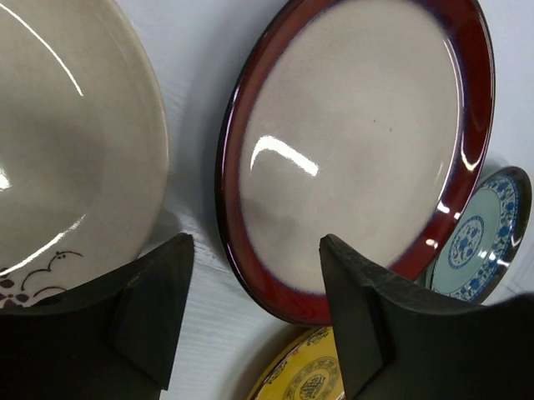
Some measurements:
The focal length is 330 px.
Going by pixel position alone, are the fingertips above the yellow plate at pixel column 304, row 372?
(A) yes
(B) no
A
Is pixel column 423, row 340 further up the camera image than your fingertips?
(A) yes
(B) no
B
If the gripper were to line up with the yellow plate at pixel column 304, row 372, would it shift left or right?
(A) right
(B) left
A
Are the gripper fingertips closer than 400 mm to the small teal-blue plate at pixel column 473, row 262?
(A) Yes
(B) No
A
